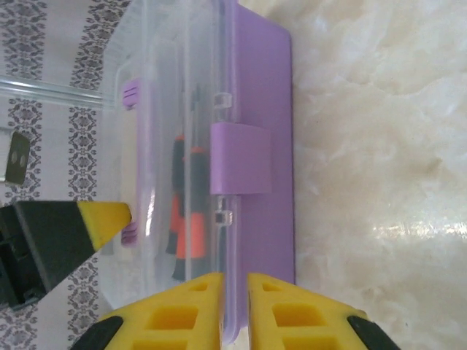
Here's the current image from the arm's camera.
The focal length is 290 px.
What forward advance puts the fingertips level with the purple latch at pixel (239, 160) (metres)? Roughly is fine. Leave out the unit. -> 0.11
